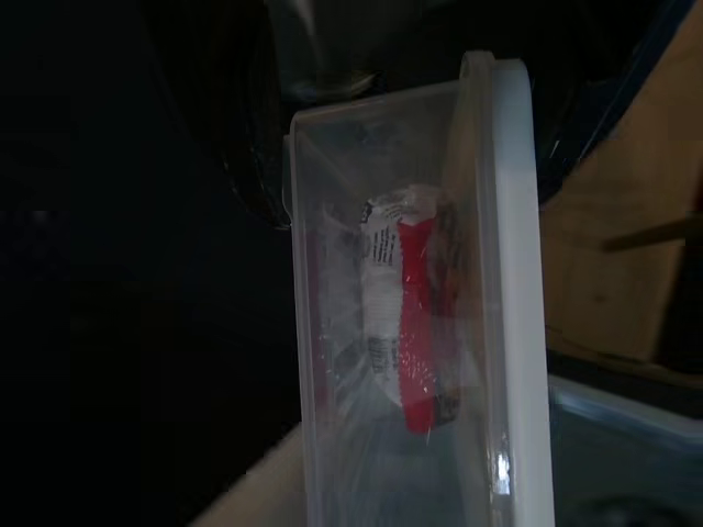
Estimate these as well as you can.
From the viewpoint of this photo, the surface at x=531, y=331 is 3.3 inches away.
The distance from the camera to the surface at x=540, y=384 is 3.3 inches.
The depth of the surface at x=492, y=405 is 3.4 inches.
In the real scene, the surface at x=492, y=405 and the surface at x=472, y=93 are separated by 2.4 inches, point to point.
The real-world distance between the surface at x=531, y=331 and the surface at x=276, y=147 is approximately 2.6 inches.
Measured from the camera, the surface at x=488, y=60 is 3.1 inches away.
